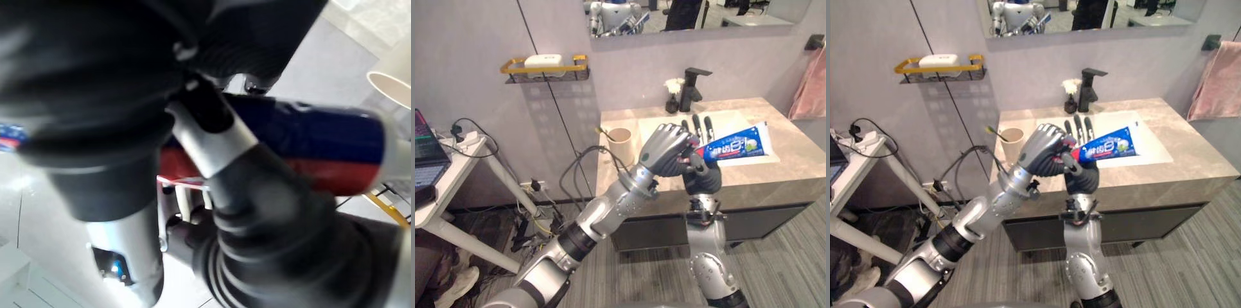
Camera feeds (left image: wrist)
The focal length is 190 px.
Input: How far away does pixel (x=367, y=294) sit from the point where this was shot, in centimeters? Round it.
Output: 7
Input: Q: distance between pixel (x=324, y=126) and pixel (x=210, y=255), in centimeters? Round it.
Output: 11
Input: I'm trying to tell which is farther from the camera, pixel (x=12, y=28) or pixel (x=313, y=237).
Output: pixel (x=313, y=237)
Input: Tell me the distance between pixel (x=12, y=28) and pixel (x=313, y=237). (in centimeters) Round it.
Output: 10
